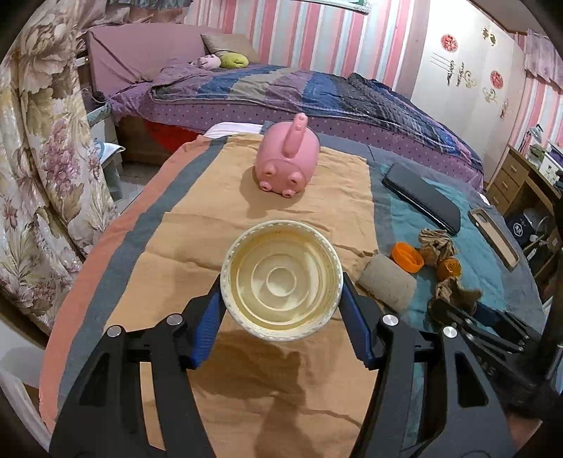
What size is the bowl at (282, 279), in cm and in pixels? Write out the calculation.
Physical size: about 5.9 cm
Opposite edges: (220, 280), (342, 280)
Size in the image = 342 - 220 = 122 px
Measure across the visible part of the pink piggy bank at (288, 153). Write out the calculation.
Physical size: about 6.8 cm
Opposite edges: (261, 144), (316, 162)
Size in the image = sqrt((316 - 261)^2 + (162 - 144)^2) = 58 px
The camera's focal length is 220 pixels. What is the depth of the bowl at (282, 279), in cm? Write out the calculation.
Distance from the camera = focal length * physical size / size in the image = 220 * 5.9 / 122 = 10.6 cm
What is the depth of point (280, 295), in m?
0.109
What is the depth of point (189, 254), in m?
0.179
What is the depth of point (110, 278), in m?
0.144
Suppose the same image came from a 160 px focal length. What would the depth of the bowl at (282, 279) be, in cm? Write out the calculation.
Distance from the camera = focal length * physical size / size in the image = 160 * 5.9 / 122 = 7.7 cm
